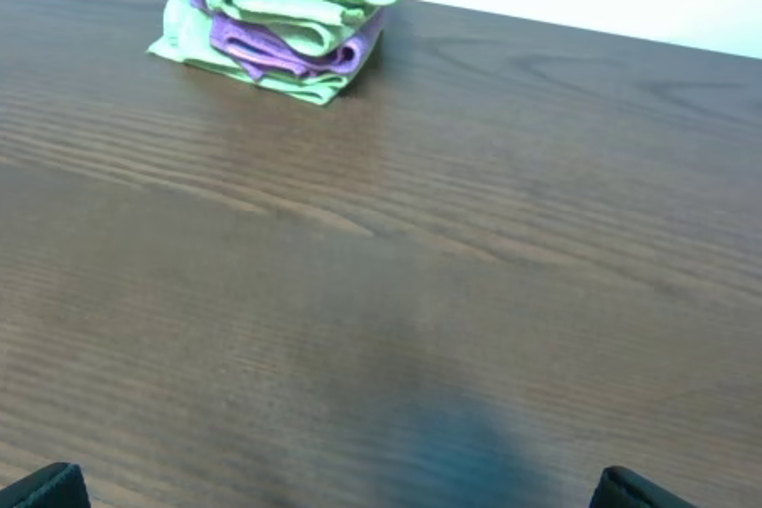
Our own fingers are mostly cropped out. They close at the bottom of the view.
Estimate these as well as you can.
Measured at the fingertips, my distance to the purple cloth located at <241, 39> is 14in.
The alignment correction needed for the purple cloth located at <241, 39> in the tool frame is 3in to the left and 3in up.
